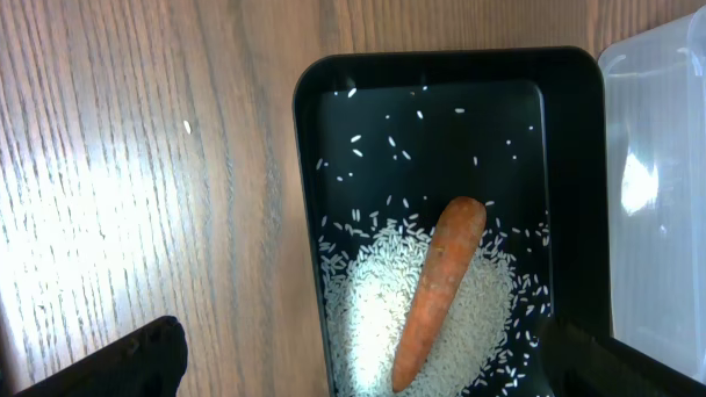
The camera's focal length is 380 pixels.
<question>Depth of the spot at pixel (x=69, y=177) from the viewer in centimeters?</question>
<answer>20.0</answer>
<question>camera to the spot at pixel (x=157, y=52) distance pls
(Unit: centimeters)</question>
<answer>20.6</answer>
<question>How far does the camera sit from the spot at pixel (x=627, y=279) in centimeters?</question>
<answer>27.5</answer>
